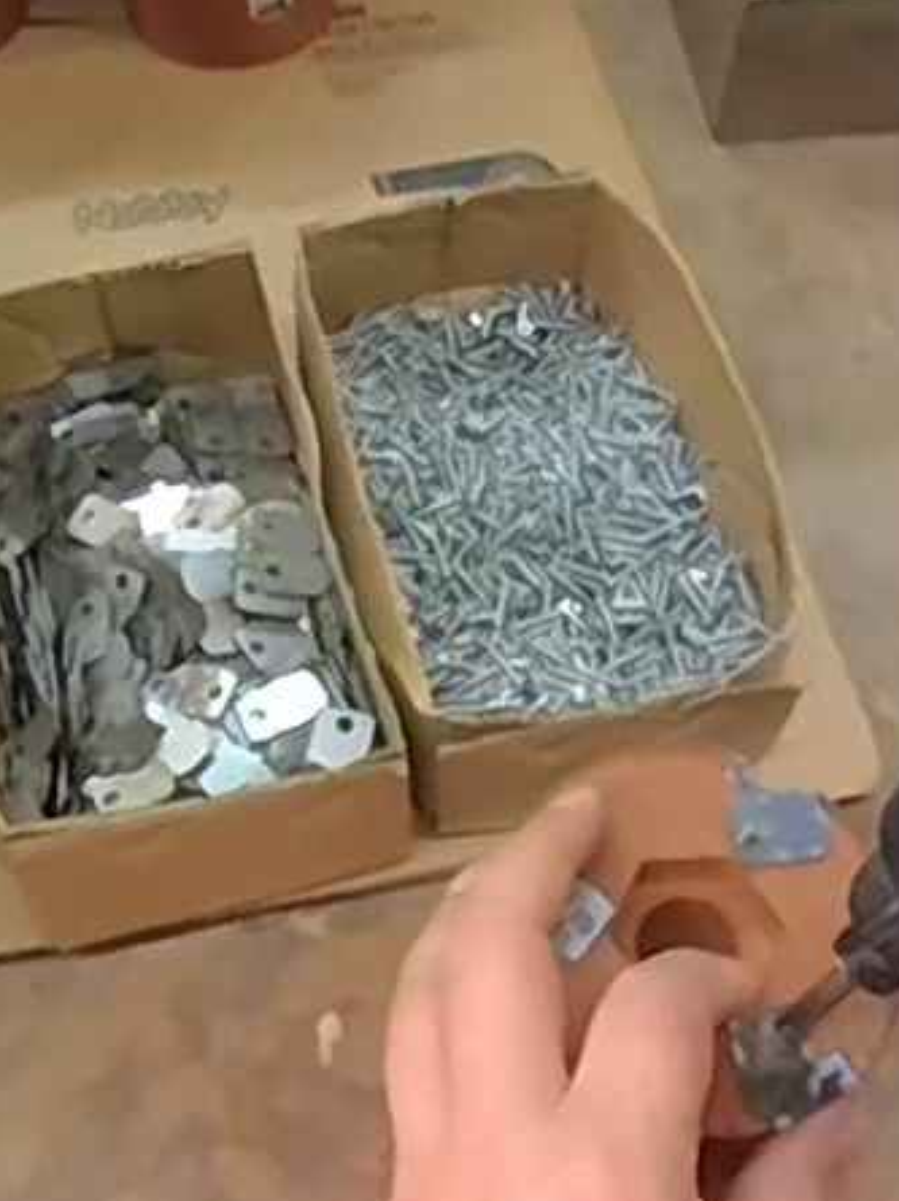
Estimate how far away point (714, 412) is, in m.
0.40
